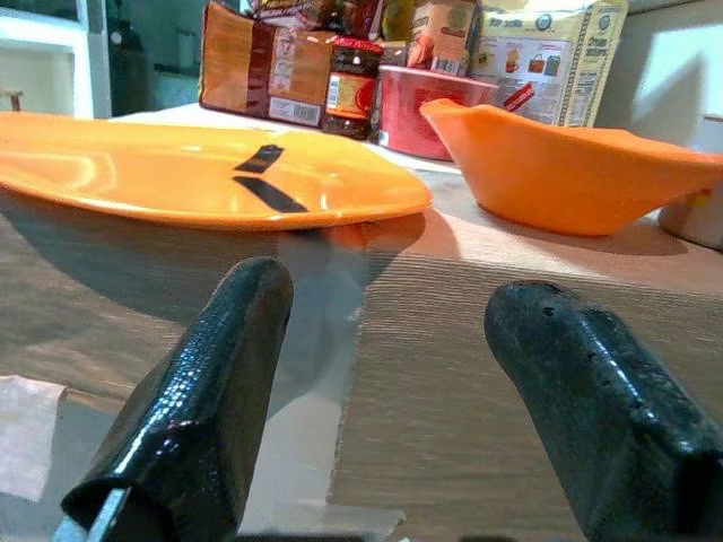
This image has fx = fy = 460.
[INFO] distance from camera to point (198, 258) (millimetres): 188
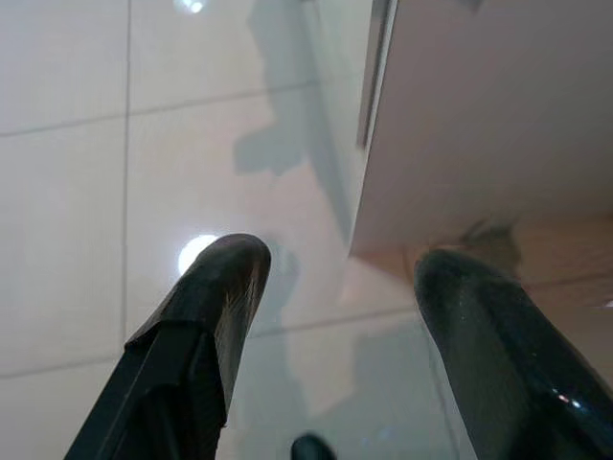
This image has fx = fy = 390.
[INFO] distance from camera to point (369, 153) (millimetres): 404
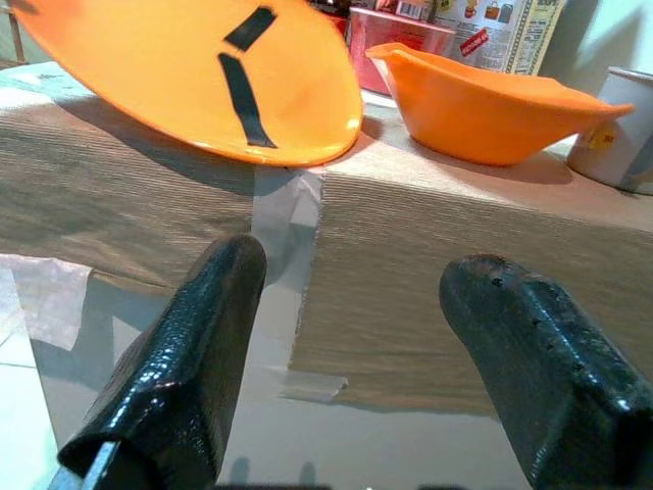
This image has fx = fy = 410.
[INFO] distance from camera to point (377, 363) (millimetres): 327
